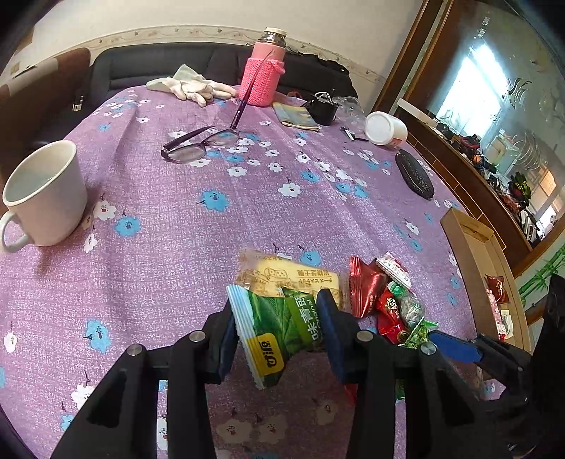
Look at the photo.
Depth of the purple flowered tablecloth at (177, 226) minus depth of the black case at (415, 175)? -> -187 mm.
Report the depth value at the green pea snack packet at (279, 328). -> 96 mm.
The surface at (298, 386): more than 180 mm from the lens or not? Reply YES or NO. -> NO.
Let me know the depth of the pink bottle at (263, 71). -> 346 mm.
